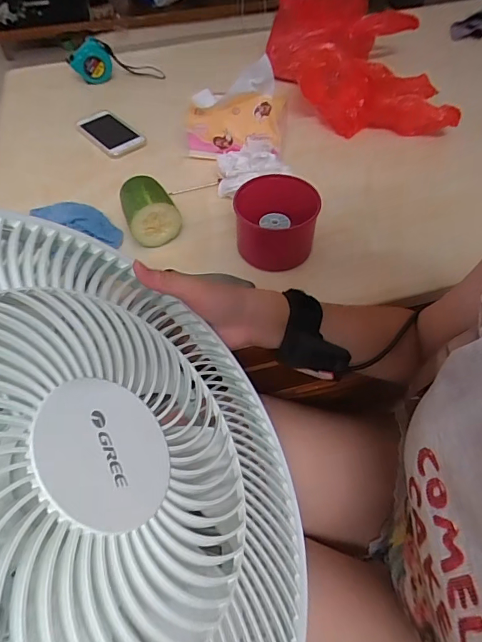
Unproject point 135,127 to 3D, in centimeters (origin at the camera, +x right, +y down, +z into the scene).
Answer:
(-18.2, -33.4, 73.2)

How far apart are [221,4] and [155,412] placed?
200.5cm

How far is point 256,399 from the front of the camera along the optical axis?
387mm

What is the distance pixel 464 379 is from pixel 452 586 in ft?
0.415

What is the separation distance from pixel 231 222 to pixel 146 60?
19.53 inches

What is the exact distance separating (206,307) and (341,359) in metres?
0.132

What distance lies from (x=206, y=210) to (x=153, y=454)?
42.0 centimetres

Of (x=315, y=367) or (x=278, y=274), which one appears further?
(x=278, y=274)

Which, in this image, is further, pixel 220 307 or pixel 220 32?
pixel 220 32

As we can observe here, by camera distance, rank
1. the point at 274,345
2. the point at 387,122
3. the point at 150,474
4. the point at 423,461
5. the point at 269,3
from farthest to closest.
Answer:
the point at 269,3
the point at 387,122
the point at 274,345
the point at 423,461
the point at 150,474

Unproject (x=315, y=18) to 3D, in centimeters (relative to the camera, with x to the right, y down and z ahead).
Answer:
(13.5, -54.6, 77.1)

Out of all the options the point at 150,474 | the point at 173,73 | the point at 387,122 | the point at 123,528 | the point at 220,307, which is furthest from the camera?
the point at 173,73

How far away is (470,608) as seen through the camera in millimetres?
256

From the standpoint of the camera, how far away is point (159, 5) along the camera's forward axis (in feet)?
5.779

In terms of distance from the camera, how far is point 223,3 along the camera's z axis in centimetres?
175.5

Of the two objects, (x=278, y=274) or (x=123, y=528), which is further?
(x=278, y=274)

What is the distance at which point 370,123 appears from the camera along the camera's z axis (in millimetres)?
683

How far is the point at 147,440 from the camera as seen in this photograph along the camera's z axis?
0.265 m

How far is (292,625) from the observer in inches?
10.86

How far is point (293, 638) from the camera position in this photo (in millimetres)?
271

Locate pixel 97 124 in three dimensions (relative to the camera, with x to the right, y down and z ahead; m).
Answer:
(-0.251, -0.344, 0.742)

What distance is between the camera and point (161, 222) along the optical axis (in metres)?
0.543

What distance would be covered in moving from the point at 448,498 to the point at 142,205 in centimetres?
42.8
